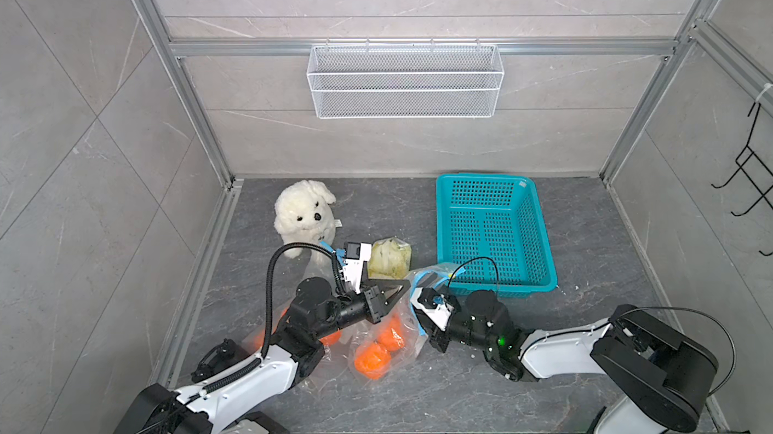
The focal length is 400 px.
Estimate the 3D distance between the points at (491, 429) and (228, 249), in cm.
77.2
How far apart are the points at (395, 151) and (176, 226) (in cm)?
62.5
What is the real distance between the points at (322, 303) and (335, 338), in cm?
27.7
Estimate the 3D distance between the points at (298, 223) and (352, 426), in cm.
44.2
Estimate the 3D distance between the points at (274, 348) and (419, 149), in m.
0.750
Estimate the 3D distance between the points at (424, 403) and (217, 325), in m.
0.504
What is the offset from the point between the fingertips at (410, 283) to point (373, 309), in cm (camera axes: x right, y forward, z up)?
-6.5, -8.0, -2.9
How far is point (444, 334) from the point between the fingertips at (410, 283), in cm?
11.9
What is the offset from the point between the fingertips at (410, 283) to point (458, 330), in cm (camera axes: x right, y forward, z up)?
9.1, -0.9, -8.7
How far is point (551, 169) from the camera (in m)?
1.260
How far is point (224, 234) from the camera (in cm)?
110.7
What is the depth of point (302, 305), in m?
0.619
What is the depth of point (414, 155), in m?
1.218
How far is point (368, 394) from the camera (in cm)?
83.3
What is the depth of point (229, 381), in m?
0.508
